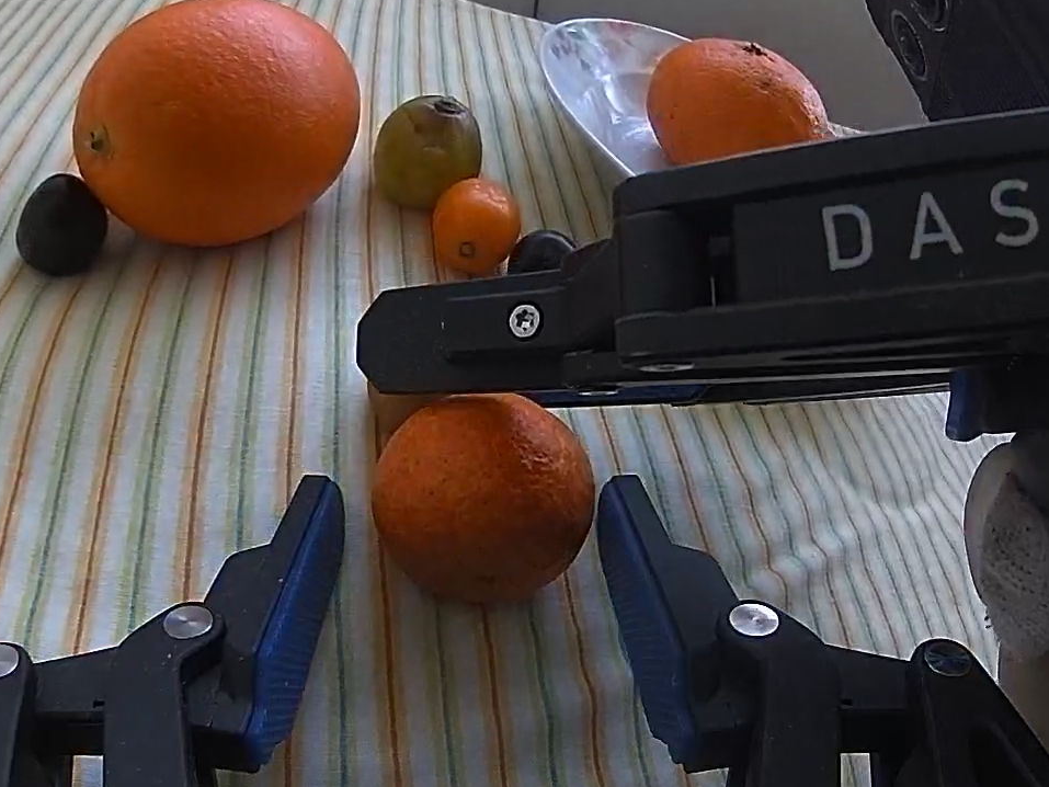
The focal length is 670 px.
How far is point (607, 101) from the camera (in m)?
0.260
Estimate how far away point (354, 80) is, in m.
0.169
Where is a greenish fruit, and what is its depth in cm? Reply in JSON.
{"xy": [426, 146], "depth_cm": 18.5}
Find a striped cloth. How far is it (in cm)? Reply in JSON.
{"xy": [31, 463], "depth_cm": 11.1}
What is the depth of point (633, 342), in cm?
6.4
